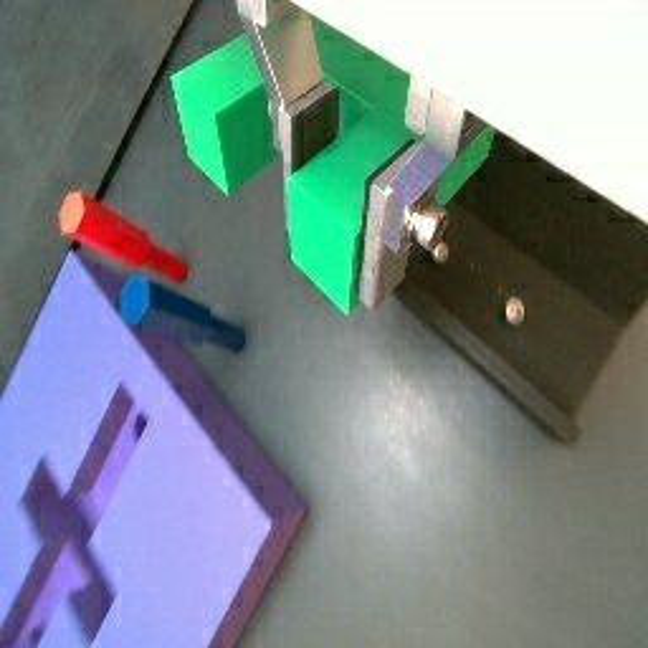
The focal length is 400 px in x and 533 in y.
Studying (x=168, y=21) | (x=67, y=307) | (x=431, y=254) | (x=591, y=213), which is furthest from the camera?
(x=168, y=21)

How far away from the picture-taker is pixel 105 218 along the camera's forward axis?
0.253 m

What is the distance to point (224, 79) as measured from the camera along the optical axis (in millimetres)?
171

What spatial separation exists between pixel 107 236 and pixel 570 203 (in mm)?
272

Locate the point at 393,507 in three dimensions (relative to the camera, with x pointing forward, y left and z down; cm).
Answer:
(24.4, -4.8, 8.4)

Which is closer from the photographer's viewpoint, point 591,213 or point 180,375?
point 591,213

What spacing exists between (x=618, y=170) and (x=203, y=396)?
0.846 feet

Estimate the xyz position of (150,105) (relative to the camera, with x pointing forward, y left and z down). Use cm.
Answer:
(37.6, 15.8, -15.9)

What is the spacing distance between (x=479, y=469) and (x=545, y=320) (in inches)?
2.90

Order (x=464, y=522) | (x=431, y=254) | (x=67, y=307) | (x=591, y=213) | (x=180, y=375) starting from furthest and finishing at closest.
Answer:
(x=67, y=307) > (x=180, y=375) > (x=431, y=254) > (x=464, y=522) > (x=591, y=213)

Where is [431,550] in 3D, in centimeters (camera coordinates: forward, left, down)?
(23.3, -6.8, 9.9)

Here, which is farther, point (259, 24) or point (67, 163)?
point (67, 163)

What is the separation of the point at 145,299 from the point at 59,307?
0.472ft

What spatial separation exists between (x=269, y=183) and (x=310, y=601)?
228mm

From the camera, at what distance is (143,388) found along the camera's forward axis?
26.1cm

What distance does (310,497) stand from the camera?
0.265 m

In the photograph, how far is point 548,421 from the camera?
0.177 meters

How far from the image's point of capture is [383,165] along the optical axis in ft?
0.396

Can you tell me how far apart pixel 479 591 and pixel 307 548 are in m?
0.106

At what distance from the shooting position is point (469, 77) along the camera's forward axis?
71 millimetres

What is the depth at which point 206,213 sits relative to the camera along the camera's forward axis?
332 mm

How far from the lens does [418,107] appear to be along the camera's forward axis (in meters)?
0.103

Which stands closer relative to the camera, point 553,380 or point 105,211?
point 553,380
